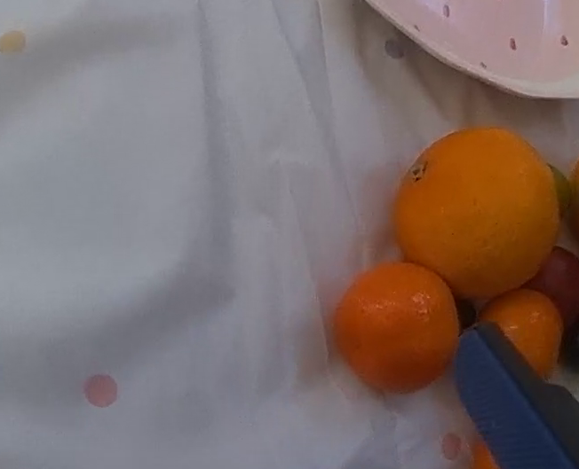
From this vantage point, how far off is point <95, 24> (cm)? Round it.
18 centimetres
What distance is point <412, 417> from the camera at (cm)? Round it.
19 centimetres
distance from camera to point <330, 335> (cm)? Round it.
19 centimetres
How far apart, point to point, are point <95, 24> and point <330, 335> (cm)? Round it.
14 centimetres
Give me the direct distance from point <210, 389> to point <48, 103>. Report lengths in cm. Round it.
11 centimetres
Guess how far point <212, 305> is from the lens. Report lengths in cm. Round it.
18 centimetres
